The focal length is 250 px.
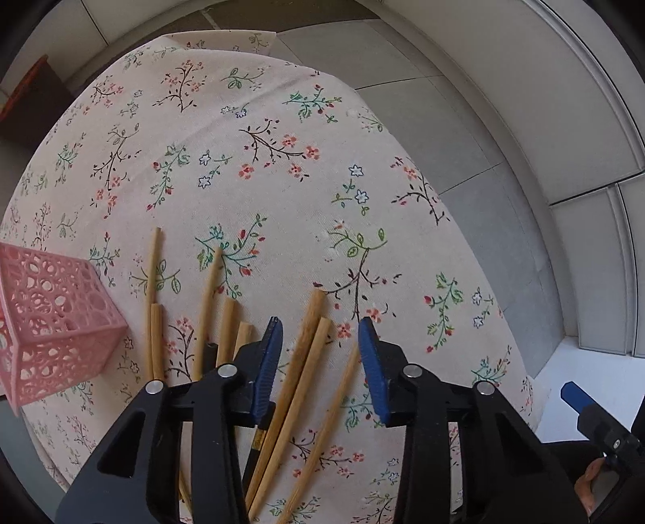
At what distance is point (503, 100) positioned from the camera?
1.188ft

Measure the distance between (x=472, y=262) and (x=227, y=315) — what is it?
0.567ft

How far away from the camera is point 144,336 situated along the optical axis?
0.135m

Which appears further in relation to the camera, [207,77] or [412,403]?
[207,77]

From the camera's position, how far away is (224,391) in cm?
6.8

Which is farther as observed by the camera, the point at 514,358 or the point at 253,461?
the point at 514,358

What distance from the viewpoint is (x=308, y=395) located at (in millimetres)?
143

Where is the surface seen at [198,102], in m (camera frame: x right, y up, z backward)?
(-0.101, 0.132, -0.153)

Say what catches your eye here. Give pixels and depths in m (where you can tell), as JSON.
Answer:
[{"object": "pink lattice basket", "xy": [53, 323]}, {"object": "floral tablecloth", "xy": [282, 169], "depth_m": 0.153}]

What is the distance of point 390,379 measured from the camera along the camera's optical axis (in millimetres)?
75

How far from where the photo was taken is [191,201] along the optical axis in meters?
0.146

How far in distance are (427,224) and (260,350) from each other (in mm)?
133

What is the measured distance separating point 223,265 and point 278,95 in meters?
0.135

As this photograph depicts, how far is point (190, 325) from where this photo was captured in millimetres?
140

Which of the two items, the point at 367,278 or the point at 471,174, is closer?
the point at 367,278

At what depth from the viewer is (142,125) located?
5.68 inches

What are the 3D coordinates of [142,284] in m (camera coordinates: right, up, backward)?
(-0.123, -0.014, -0.138)

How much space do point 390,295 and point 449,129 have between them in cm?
53.6
